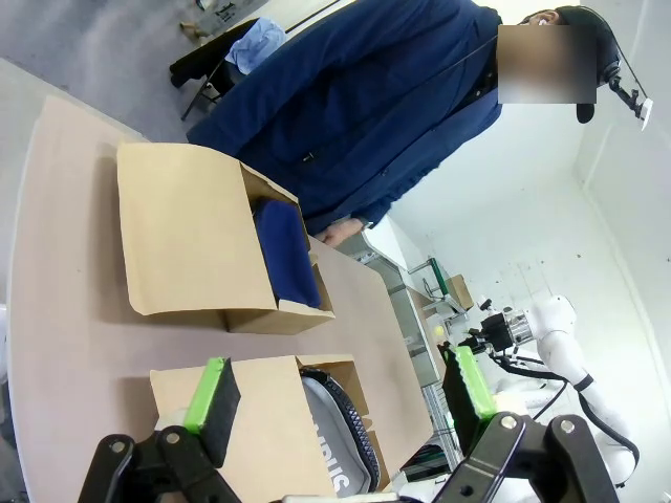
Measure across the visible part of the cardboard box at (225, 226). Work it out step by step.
Real size: about 23.7 cm
Opposite edges: (225, 155), (225, 321)
Size in the image = 321 - 155 = 166 px
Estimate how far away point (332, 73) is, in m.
0.69
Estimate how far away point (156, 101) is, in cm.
177.4
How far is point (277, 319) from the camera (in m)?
0.53
